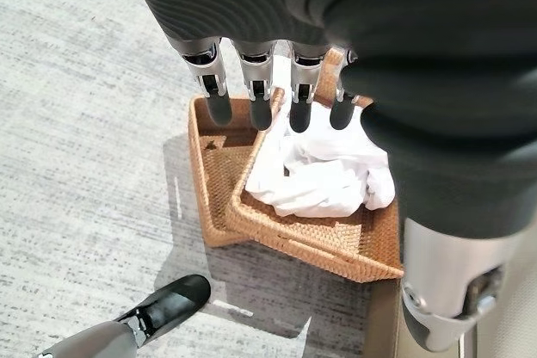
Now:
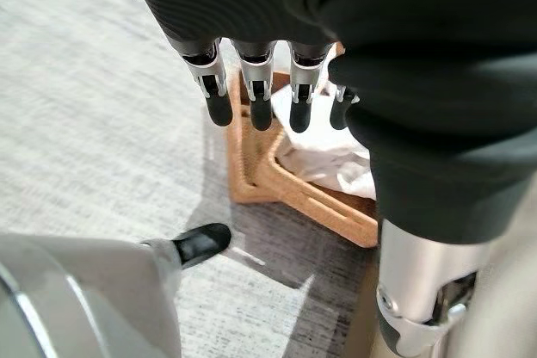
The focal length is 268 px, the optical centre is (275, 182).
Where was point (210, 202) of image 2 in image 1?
[181, 251]
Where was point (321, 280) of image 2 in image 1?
[321, 322]
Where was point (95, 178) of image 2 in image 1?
[40, 245]
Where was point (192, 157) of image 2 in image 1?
[155, 203]
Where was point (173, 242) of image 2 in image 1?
[141, 309]
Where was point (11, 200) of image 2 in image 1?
out of view
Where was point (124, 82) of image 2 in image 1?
[69, 128]
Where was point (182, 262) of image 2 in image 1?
[152, 333]
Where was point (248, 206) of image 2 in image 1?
[226, 249]
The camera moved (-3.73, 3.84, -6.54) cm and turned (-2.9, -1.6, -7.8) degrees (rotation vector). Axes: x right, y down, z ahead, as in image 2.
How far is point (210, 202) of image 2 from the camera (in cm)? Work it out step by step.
In image 1: (181, 251)
Lens distortion: small
Without the rotation = (181, 251) rotated by (2.9, 1.6, 7.8) degrees = (183, 224)
Shift in x = 183 - 210 = -27 px
Pixels from centre = 183 - 275 = -92 px
Depth = (focal length * move right - pixels from centre * move ahead) / shift = (268 * (-3.73) - (-92) * (-6.54)) / (-27) = (-999.64 - 601.68) / (-27) = -1601.32 / (-27) = 59.3 cm
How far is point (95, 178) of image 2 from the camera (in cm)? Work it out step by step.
In image 1: (40, 245)
Lens distortion: small
Without the rotation = (40, 245) rotated by (2.9, 1.6, 7.8) degrees = (49, 199)
Shift in x = 49 - 95 = -46 px
Pixels from centre = 49 - 275 = -226 px
Depth = (focal length * move right - pixels from centre * move ahead) / shift = (268 * (-3.73) - (-226) * (-6.54)) / (-46) = (-999.64 - 1478.04) / (-46) = -2477.68 / (-46) = 53.9 cm
